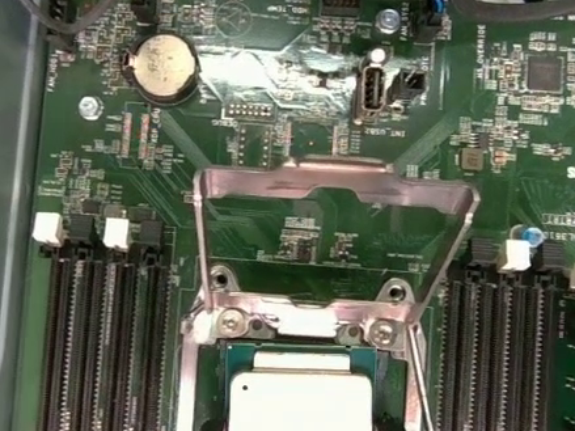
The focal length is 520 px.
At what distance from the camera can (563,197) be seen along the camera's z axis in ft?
0.558

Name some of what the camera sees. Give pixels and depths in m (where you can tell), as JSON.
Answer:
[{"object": "cpu cover", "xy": [329, 176]}, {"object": "green motherboard", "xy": [275, 70], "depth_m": 0.169}]

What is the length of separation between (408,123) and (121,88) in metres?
0.094

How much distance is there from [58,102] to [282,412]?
0.120 m

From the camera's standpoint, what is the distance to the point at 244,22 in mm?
170

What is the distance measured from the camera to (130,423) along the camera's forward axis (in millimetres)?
158

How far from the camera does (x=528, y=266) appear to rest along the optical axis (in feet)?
0.491

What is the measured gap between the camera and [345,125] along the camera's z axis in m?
0.169

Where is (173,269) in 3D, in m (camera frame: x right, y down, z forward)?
(-0.036, 0.017, 0.163)

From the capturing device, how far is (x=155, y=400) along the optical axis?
0.521 ft

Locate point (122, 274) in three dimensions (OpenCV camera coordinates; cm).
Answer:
(-5.1, 1.8, 15.9)

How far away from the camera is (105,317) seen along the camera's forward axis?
0.159 meters

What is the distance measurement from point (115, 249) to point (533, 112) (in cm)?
13.9

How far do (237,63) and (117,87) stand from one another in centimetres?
4.0

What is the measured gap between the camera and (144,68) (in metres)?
0.163
